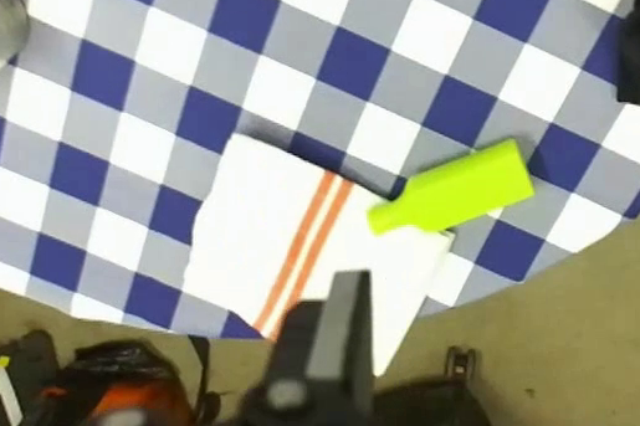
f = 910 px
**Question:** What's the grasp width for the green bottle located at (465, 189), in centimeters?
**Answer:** Approx. 4.3 centimeters

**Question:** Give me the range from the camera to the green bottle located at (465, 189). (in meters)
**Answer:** Approx. 0.632 meters

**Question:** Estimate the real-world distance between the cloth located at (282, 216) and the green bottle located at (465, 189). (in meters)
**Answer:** Approx. 0.139 meters

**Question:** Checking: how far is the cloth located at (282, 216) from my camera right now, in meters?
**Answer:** Approx. 0.668 meters

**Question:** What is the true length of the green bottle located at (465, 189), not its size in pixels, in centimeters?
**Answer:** Approx. 12.0 centimeters

